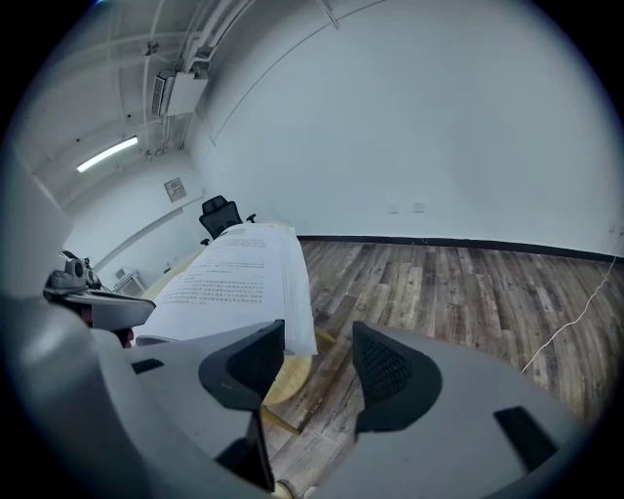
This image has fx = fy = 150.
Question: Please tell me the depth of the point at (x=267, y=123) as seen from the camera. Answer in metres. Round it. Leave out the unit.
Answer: 1.4

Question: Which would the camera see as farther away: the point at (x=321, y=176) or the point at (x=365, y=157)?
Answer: point at (x=321, y=176)

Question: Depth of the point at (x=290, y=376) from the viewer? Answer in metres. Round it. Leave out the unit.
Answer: 0.4

